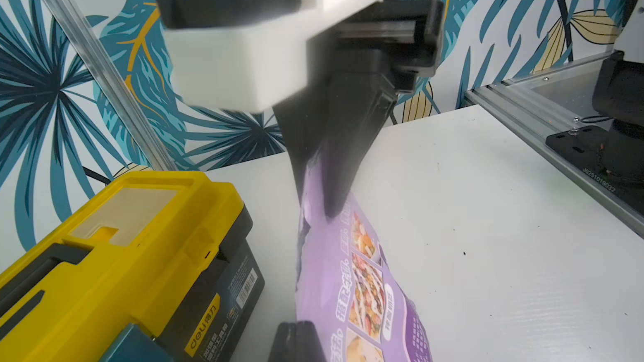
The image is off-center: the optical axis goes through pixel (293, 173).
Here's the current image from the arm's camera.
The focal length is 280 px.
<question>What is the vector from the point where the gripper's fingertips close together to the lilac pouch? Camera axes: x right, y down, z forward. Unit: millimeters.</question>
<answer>(42, 21, 57)</answer>
